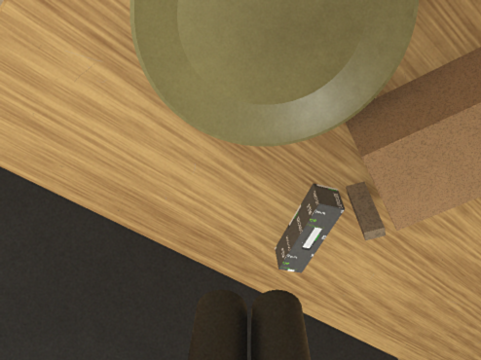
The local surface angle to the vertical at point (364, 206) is 0 degrees.
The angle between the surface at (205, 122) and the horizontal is 33 degrees.
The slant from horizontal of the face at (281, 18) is 0 degrees.
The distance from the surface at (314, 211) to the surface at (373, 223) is 5.0 centimetres.
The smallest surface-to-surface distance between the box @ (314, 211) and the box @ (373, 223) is 0.8 centimetres.
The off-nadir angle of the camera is 40 degrees.
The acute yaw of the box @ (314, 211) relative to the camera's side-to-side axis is 70 degrees.
